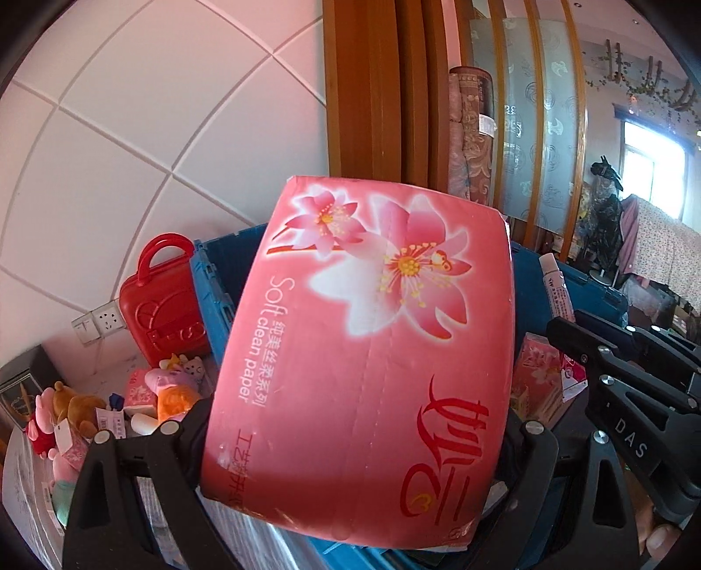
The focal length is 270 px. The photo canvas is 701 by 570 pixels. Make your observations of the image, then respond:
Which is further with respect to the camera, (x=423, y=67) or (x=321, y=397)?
(x=423, y=67)

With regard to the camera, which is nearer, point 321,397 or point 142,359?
point 321,397

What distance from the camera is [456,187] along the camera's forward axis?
0.741 metres

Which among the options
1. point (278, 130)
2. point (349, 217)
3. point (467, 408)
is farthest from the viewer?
point (278, 130)

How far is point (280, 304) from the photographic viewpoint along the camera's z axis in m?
0.082

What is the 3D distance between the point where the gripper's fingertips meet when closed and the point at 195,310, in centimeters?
48.6

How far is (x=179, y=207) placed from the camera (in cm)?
52.3

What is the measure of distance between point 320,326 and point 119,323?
0.733 metres

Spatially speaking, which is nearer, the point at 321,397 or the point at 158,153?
the point at 321,397

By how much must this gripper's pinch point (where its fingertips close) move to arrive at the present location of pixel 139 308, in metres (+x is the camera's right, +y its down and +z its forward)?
(-0.419, -0.006, 0.289)

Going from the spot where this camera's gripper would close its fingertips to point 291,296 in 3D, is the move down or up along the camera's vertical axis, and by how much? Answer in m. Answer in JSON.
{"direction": "up", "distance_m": 0.034}

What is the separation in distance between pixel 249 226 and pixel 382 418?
68.1 cm

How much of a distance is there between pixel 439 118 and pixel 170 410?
0.901 m

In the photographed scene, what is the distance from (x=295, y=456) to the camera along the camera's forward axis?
0.064 meters

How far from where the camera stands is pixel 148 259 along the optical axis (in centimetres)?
42.8

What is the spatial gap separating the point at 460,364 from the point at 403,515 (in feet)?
0.156

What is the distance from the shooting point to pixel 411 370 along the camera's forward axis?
0.072 meters

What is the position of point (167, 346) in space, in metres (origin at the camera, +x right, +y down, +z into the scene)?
(-0.392, 0.113, 0.478)

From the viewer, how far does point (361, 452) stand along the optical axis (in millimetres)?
64

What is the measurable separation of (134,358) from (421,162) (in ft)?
3.087

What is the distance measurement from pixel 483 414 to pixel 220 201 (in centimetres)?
67.8

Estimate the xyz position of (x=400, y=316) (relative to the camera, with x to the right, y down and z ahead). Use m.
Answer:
(0.015, 0.007, 0.078)

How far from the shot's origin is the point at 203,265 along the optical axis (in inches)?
12.27

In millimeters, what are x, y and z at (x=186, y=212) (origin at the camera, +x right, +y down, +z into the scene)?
(-389, -194, 540)

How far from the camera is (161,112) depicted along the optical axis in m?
0.394

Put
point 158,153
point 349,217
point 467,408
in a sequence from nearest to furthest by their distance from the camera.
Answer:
point 467,408
point 349,217
point 158,153

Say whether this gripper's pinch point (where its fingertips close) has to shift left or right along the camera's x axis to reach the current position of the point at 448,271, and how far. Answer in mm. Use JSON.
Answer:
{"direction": "right", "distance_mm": 32}
